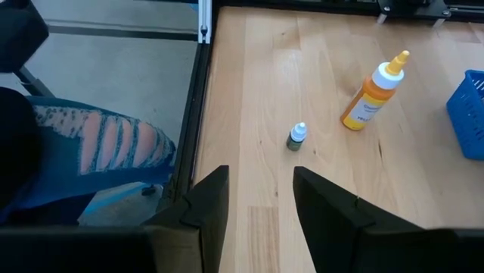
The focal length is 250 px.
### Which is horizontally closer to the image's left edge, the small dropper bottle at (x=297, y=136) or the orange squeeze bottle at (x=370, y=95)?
The small dropper bottle

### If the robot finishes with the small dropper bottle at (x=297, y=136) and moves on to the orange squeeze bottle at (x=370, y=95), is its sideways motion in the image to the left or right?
Right

